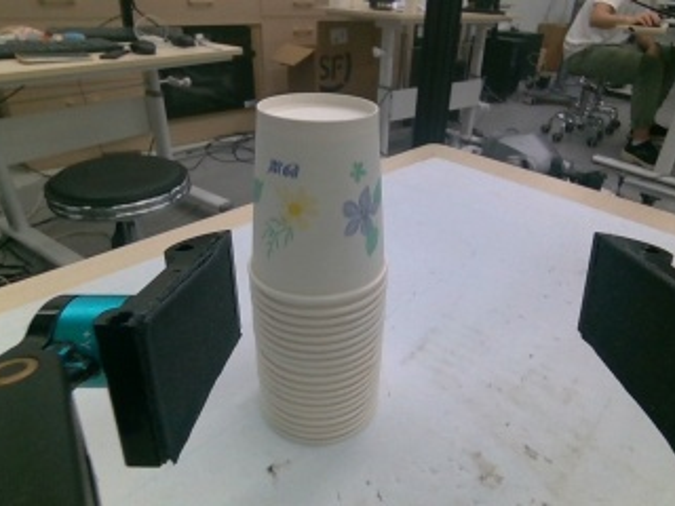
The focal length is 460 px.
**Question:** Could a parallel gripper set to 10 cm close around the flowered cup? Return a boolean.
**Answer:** true

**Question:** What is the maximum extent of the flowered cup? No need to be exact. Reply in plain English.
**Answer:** The estimate for the length of the flowered cup is 9 cm.

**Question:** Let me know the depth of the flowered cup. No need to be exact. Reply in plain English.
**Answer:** Relative to the camera, the flowered cup sits at a depth of 20 cm.

